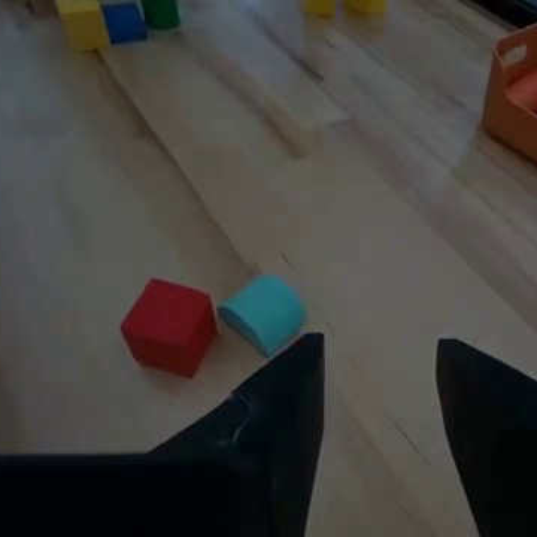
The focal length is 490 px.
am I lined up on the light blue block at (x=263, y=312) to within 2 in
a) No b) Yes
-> a
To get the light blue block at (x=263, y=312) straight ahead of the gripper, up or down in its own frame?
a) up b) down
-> b
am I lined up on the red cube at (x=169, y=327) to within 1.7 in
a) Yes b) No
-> b
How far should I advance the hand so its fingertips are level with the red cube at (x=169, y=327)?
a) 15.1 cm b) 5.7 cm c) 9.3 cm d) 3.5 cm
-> c
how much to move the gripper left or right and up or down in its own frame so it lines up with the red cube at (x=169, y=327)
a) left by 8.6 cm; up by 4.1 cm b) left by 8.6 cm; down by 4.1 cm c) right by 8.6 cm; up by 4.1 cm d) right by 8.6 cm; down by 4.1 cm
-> b
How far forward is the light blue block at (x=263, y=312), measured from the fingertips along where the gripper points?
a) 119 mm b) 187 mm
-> a
